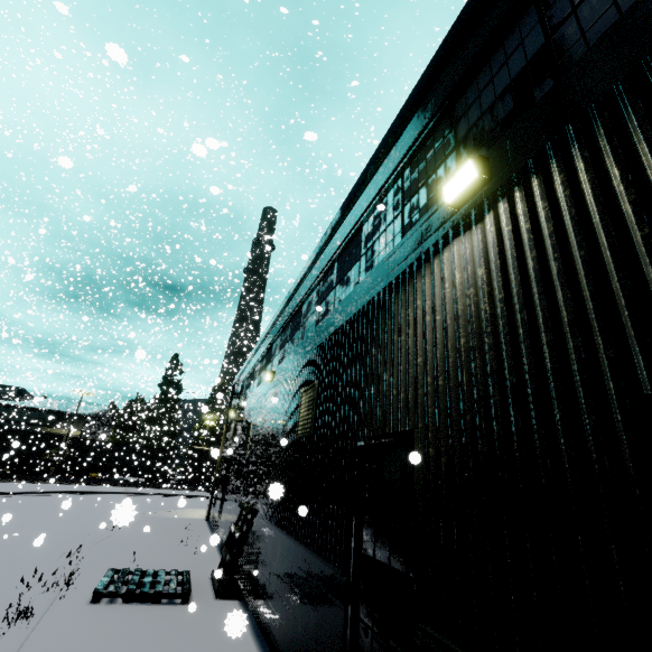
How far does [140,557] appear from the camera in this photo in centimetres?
1128

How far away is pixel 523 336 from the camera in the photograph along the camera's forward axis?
2588mm

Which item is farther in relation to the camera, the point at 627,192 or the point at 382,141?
the point at 382,141

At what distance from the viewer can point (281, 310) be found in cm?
1214

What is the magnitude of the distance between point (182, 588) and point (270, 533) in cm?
310

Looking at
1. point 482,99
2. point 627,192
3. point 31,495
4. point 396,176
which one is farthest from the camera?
point 31,495

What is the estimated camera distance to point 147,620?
22.7 feet

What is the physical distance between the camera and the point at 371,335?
5040 millimetres

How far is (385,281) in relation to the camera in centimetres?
496

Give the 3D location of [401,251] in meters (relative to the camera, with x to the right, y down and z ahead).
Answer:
(0.99, -0.99, 4.69)

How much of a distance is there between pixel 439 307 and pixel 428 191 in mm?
1895

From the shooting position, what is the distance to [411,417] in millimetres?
3703

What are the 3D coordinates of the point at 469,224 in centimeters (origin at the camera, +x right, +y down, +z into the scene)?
(138, -98, 344)

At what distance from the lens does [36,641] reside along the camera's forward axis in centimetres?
570

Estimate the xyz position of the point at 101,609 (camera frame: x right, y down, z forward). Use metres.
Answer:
(-4.40, 5.55, 7.14)

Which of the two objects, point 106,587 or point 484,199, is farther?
point 106,587

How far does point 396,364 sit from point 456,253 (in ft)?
4.68

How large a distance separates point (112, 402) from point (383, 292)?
83.1m

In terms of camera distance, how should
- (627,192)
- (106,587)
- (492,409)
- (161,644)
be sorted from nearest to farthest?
(627,192) < (492,409) < (161,644) < (106,587)

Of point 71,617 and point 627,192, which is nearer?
point 627,192

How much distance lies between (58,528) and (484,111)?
20.7 meters

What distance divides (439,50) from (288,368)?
7.31m

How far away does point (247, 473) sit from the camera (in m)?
12.1
